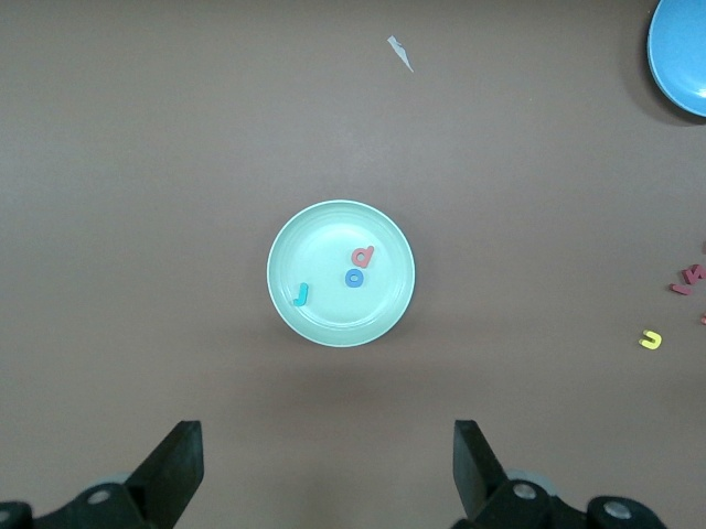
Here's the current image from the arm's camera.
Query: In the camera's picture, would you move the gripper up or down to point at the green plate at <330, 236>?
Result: up
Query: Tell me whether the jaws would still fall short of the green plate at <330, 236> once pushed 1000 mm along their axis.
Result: No
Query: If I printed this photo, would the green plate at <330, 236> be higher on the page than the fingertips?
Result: Yes
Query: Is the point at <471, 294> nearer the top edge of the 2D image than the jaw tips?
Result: Yes
